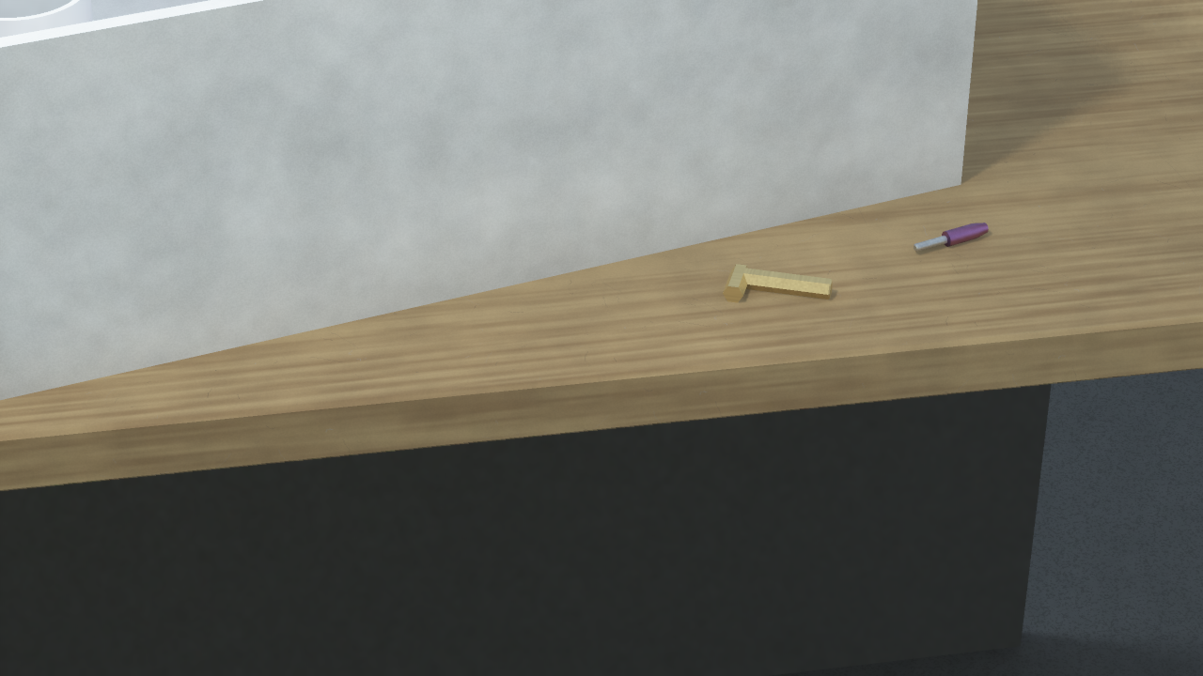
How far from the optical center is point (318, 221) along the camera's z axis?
1.186 metres

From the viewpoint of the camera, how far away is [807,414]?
2.078 metres

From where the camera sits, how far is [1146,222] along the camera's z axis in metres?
1.300

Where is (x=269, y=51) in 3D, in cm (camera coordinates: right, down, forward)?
(-14.2, -12.3, 113.2)

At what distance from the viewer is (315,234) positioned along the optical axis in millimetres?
1189

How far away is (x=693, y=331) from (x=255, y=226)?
206mm

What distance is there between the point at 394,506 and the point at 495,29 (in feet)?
3.049

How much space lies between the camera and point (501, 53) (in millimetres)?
1180

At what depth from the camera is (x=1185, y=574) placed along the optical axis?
7.670 feet

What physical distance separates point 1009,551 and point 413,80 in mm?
1147

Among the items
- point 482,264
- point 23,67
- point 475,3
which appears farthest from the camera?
point 482,264

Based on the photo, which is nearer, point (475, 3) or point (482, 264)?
point (475, 3)

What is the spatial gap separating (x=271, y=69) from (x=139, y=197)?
3.14 inches

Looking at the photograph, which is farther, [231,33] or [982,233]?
[982,233]

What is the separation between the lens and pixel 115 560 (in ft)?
6.676

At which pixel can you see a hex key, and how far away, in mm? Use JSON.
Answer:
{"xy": [774, 284], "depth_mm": 1240}

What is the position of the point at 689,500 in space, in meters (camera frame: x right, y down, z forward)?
(0.070, 0.130, 2.104)

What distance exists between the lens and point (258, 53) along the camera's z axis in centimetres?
113.1
